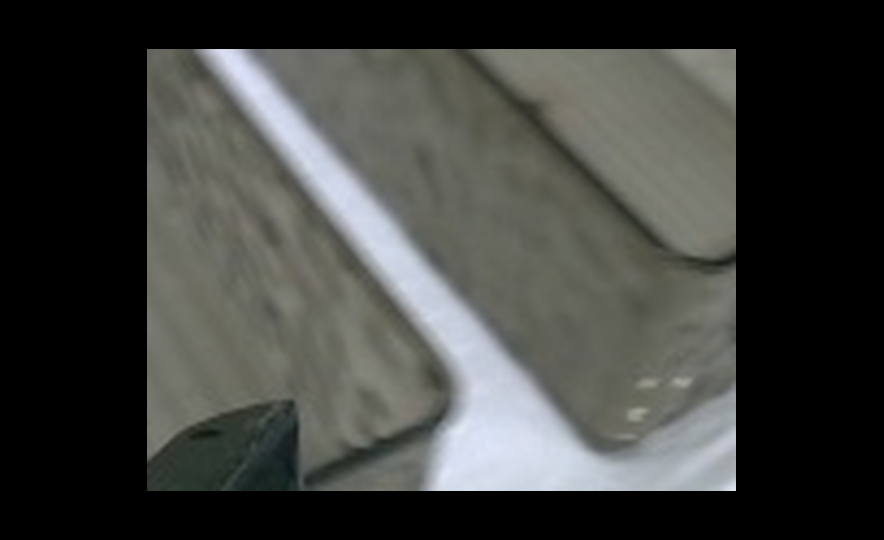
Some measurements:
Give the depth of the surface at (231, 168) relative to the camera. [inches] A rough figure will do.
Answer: about 9 inches
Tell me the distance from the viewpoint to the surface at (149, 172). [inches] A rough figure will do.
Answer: about 12 inches
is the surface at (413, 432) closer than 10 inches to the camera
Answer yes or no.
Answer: yes
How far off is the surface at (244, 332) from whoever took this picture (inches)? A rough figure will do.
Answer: about 10 inches
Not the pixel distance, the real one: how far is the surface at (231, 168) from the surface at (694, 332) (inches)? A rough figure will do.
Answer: about 4 inches
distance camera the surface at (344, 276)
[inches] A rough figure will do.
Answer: about 7 inches
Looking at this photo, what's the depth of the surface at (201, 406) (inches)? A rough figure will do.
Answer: about 10 inches
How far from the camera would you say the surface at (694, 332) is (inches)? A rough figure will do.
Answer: about 8 inches
